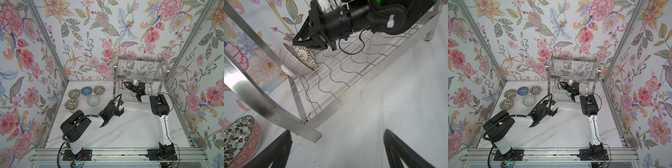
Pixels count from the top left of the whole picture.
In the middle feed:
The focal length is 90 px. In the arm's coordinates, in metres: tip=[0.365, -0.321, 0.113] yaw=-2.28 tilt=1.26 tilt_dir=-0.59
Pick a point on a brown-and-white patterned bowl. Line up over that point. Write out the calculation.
Brown-and-white patterned bowl: at (305, 56)
Spot straight below the gripper: (357, 155)
Offset right in the image ~ -0.092 m
Offset up in the image ~ 0.195 m
Image right, in the arm's axes = (cos(yaw), sin(yaw)) = (cos(-2.28), sin(-2.28)) = (-0.651, -0.759)
Image up, in the arm's axes = (-sin(yaw), cos(yaw)) = (0.759, -0.651)
Move = offset right * image right + offset up * image up = -0.092 * (-0.651, -0.759) + 0.195 * (0.759, -0.651) = (0.208, -0.057) m
Target = tip + move = (0.365, -0.321) + (0.208, -0.057) = (0.573, -0.378) m
Length of the move = sqrt(0.208**2 + (-0.057)**2) = 0.216 m
Lined up already (within 0.02 m)? 0.216 >= 0.02, so no
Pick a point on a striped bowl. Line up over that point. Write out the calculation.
Striped bowl: at (290, 60)
Spot straight below the gripper: (357, 155)
Offset right in the image ~ -0.127 m
Offset up in the image ~ 0.180 m
Image right, in the arm's axes = (cos(yaw), sin(yaw)) = (cos(-2.28), sin(-2.28)) = (-0.651, -0.759)
Image up, in the arm's axes = (-sin(yaw), cos(yaw)) = (0.759, -0.651)
Move = offset right * image right + offset up * image up = -0.127 * (-0.651, -0.759) + 0.180 * (0.759, -0.651) = (0.219, -0.021) m
Target = tip + move = (0.365, -0.321) + (0.219, -0.021) = (0.584, -0.342) m
Length of the move = sqrt(0.219**2 + (-0.021)**2) = 0.220 m
Lined up already (within 0.02 m)? 0.220 >= 0.02, so no
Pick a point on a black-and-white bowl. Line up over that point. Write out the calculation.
Black-and-white bowl: at (231, 143)
Spot straight below the gripper: (357, 155)
Offset right in the image ~ -0.324 m
Offset up in the image ~ 0.037 m
Image right, in the arm's axes = (cos(yaw), sin(yaw)) = (cos(-2.28), sin(-2.28)) = (-0.651, -0.759)
Image up, in the arm's axes = (-sin(yaw), cos(yaw)) = (0.759, -0.651)
Move = offset right * image right + offset up * image up = -0.324 * (-0.651, -0.759) + 0.037 * (0.759, -0.651) = (0.239, 0.222) m
Target = tip + move = (0.365, -0.321) + (0.239, 0.222) = (0.604, -0.099) m
Length of the move = sqrt(0.239**2 + 0.222**2) = 0.326 m
Lined up already (within 0.02 m)? 0.326 >= 0.02, so no
